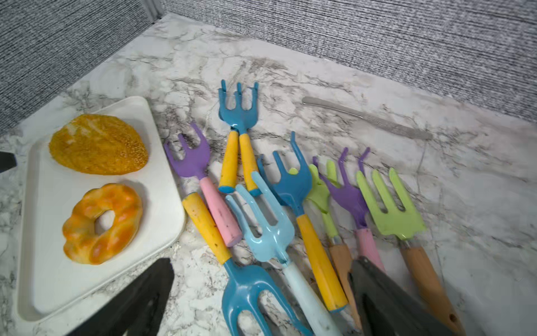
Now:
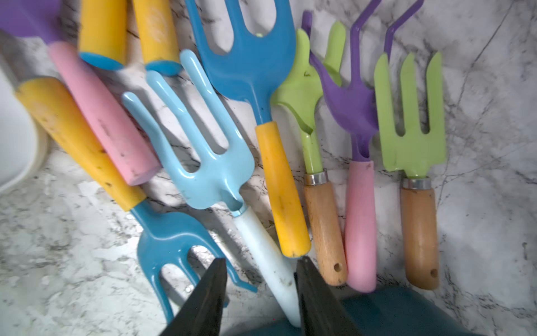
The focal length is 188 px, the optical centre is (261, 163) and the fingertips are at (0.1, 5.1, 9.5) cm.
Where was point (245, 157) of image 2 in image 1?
[288, 225]
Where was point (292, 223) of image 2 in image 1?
[328, 278]
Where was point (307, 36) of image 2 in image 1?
[316, 167]
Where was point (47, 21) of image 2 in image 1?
[201, 170]
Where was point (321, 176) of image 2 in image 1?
[338, 239]
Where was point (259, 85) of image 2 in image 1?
[295, 195]
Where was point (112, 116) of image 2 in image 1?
[223, 208]
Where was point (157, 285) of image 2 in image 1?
[234, 329]
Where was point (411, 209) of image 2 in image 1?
[411, 262]
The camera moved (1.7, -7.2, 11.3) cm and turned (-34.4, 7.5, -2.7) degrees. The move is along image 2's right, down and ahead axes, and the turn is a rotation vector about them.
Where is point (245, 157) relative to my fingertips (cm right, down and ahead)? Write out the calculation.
In image 1: (288, 225)
Lens distortion: small, but non-square pixels can throw off triangulation
Estimated depth ≈ 15.4 cm
Right of the camera = (x - centre x) · depth / focal length = (245 - 261) · 15.4 / 188 = -1.3 cm
Down from the camera = (y - centre y) · depth / focal length = (157 - 163) · 15.4 / 188 = -0.5 cm
From the fingertips = (right, down, depth) - fingertips = (-1.3, -0.5, 15.4) - (0.1, 5.1, 9.5) = (-1.4, -5.6, 5.9) cm
Would closing now pinch that exact spot? no
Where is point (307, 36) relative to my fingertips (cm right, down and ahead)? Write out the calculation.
In image 1: (316, 167)
Lens distortion: small
Corrected for the turn = (316, 167) rotated by (34.4, -7.5, 2.7) degrees = (300, 45)
Parallax in y = 45 - 36 = 9 px, too small to triangulate
Estimated depth ≈ 14.3 cm
Right of the camera ≈ 3.5 cm
Down from the camera ≈ -9.0 cm
From the fingertips = (right, down, depth) - fingertips = (3.5, -9.0, 14.3) - (0.1, 5.1, 9.5) = (3.4, -14.1, 4.8) cm
Would closing now pinch that exact spot? no
